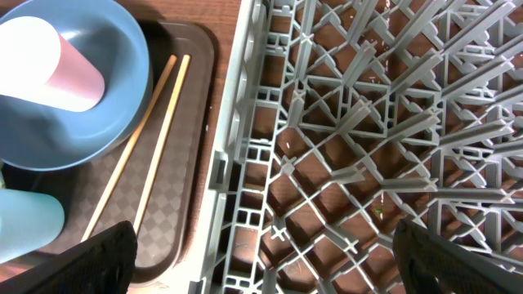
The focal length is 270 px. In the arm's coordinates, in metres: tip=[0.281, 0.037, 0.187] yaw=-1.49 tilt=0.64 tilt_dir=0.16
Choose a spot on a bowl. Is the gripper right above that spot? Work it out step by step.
Bowl: pixel (53, 138)
Where the gripper would land: (271, 216)
Offset right in the image ~ -0.256 m
Offset up in the image ~ 0.087 m
Image right, in the arm's axes = (cos(yaw), sin(yaw)) = (cos(-1.49), sin(-1.49)) = (0.081, -0.997)
Image up, in the arm's axes = (-sin(yaw), cos(yaw)) = (0.997, 0.081)
Move = offset right * image right + offset up * image up = -0.256 * (0.081, -0.997) + 0.087 * (0.997, 0.081) = (0.066, 0.262) m
Target = tip + move = (0.281, 0.037) + (0.066, 0.262) = (0.347, 0.299) m
Length of the move = sqrt(0.066**2 + 0.262**2) = 0.270 m
Lined up (within 0.02 m)? 0.270 >= 0.02, so no
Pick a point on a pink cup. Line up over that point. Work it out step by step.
Pink cup: pixel (50, 77)
Where the gripper would land: (271, 216)
Offset right in the image ~ -0.192 m
Offset up in the image ~ 0.122 m
Image right, in the arm's axes = (cos(yaw), sin(yaw)) = (cos(-1.49), sin(-1.49)) = (0.081, -0.997)
Image up, in the arm's axes = (-sin(yaw), cos(yaw)) = (0.997, 0.081)
Move = offset right * image right + offset up * image up = -0.192 * (0.081, -0.997) + 0.122 * (0.997, 0.081) = (0.106, 0.201) m
Target = tip + move = (0.281, 0.037) + (0.106, 0.201) = (0.387, 0.238) m
Length of the move = sqrt(0.106**2 + 0.201**2) = 0.227 m
Lined up to begin with (within 0.02 m)? 0.227 >= 0.02, so no
